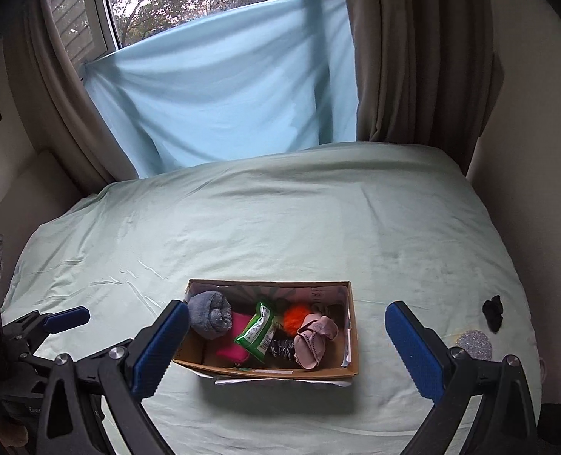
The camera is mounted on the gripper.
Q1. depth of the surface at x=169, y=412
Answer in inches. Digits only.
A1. 13.1

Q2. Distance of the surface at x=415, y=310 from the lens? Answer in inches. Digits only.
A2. 16.0

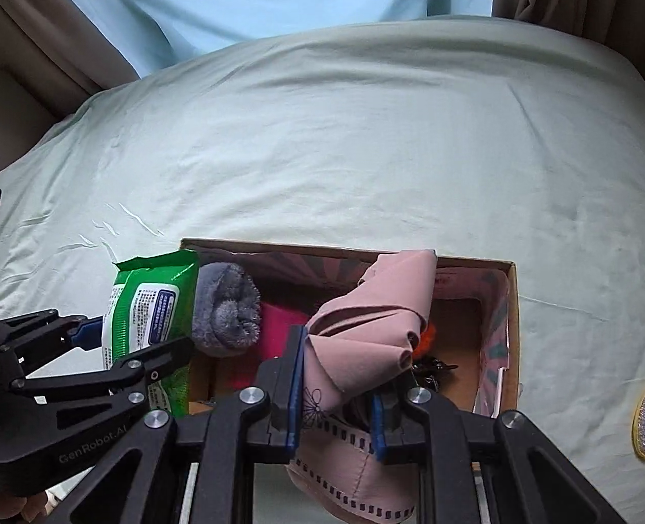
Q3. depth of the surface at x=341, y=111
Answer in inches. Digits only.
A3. 17.5

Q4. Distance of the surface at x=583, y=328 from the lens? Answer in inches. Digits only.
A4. 10.1

